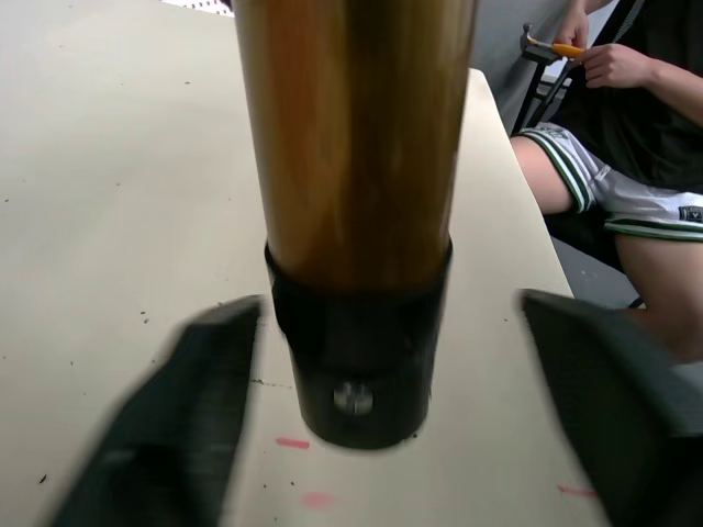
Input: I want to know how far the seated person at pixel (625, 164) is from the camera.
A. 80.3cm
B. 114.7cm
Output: A.
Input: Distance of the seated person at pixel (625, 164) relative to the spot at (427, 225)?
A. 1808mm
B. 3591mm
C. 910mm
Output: C.
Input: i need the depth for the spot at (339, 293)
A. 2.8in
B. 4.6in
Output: A.
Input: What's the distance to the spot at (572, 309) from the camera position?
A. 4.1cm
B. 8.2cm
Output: B.
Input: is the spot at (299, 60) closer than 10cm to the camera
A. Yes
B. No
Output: A.
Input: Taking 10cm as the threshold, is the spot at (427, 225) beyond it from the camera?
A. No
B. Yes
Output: A.
